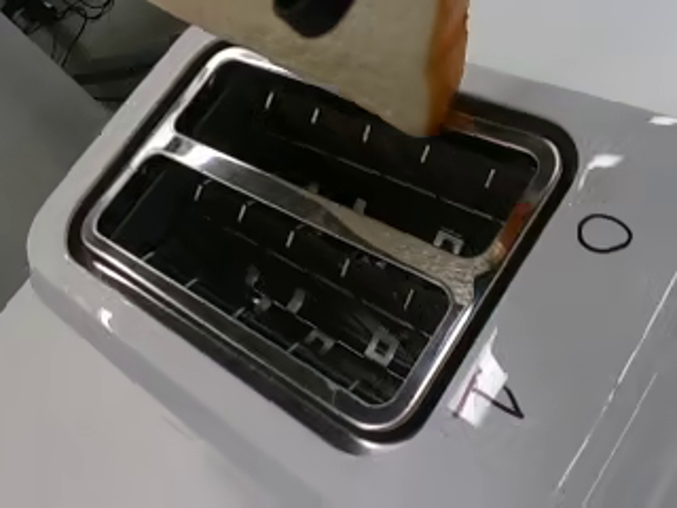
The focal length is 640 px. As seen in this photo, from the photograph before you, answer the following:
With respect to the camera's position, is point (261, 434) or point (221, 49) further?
point (221, 49)

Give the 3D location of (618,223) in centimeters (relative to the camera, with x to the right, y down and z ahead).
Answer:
(7.1, -0.8, 16.6)

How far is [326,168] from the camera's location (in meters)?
0.275

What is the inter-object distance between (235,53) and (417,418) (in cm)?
16.6

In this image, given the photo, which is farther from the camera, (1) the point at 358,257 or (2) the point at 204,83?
(2) the point at 204,83

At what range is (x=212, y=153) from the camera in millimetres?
236

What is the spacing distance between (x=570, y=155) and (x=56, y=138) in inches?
56.13

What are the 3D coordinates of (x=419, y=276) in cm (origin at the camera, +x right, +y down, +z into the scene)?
(2.2, 0.6, 18.2)

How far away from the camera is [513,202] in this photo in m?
0.205

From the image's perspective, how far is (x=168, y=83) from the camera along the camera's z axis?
10.31 inches

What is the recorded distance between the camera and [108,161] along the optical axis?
9.92 inches

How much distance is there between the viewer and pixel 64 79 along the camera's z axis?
4.644ft

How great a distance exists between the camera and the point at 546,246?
0.170 meters

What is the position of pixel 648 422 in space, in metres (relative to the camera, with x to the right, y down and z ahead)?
(0.070, 0.038, 0.148)

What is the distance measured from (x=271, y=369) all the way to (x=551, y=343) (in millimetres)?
77

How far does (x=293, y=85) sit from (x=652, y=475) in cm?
17.6

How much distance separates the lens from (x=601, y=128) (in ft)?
0.592

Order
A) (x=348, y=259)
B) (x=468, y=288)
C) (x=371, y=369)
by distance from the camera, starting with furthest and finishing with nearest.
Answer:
(x=371, y=369) > (x=348, y=259) > (x=468, y=288)

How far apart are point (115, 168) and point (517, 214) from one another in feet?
0.510

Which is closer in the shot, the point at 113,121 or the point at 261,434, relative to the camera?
the point at 261,434

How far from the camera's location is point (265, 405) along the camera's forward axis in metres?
0.179

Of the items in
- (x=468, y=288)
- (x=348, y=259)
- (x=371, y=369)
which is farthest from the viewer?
(x=371, y=369)

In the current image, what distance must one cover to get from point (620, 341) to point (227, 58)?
0.601 feet
